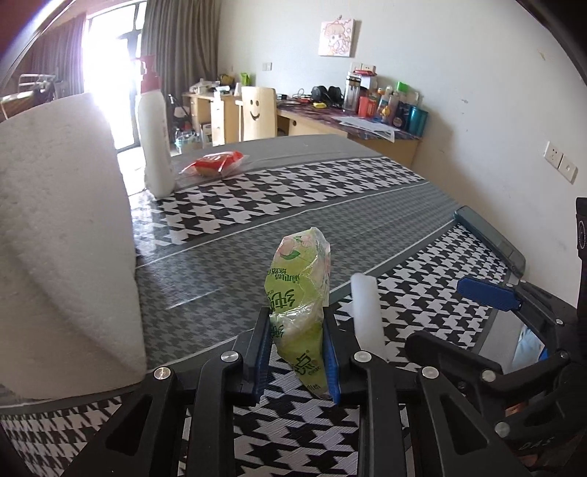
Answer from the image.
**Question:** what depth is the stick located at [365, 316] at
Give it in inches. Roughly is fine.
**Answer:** 6 inches

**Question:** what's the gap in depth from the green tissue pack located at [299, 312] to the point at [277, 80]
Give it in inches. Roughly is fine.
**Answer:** 57 inches

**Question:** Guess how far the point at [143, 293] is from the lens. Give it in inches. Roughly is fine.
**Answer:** 6 inches

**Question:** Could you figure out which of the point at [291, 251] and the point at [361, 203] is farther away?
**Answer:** The point at [361, 203]

